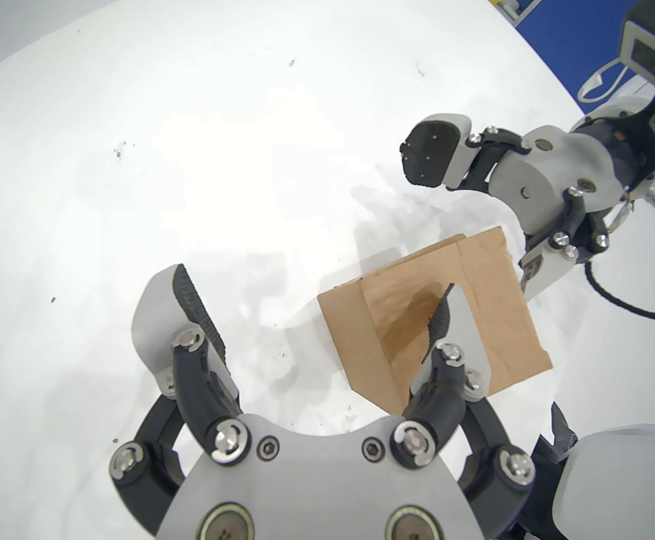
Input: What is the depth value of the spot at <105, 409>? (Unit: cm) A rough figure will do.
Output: 14 cm
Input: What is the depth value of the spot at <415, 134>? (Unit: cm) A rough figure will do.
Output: 18 cm
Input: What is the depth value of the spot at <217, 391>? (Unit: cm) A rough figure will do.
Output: 7 cm
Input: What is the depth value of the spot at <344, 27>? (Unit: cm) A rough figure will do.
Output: 27 cm
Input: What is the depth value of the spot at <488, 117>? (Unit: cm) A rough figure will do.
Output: 31 cm
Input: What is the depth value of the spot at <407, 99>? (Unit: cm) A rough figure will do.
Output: 27 cm
